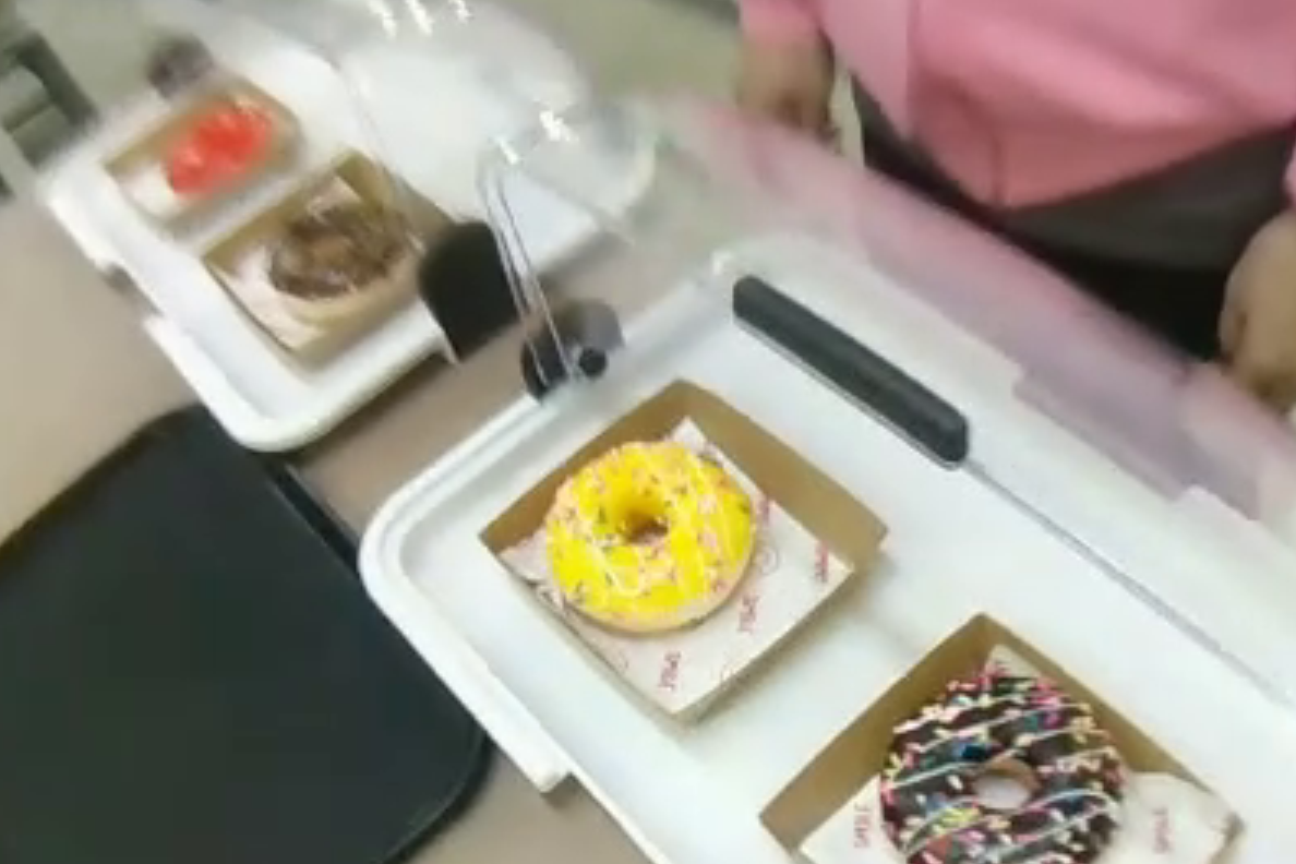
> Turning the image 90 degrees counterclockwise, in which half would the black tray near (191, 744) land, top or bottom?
bottom
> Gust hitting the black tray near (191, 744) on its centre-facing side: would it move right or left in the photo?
left
